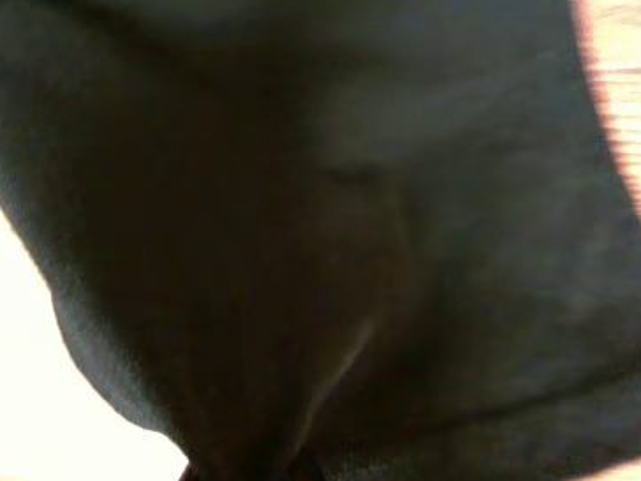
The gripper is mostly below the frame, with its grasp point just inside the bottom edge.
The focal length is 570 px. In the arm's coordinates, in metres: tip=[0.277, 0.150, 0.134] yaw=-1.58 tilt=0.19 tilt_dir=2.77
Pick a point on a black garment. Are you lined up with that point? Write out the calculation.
Black garment: at (287, 145)
Where the gripper would land: (276, 167)
Offset right in the picture: about 0.004 m
Offset up in the picture: about 0.006 m
Picture right, in the arm's axes = (cos(yaw), sin(yaw)) = (cos(-1.58), sin(-1.58)) = (-0.009, -1.000)
Picture up, in the arm's axes = (-sin(yaw), cos(yaw)) = (1.000, -0.009)
Move = offset right * picture right + offset up * picture up = 0.004 * (-0.009, -1.000) + 0.006 * (1.000, -0.009) = (0.006, -0.004) m
New position = tip + move = (0.277, 0.150) + (0.006, -0.004) = (0.283, 0.146) m
Distance to move = sqrt(0.006^2 + (-0.004)^2) = 0.007 m
Lined up (within 0.02 m)? 0.007 < 0.02, so yes
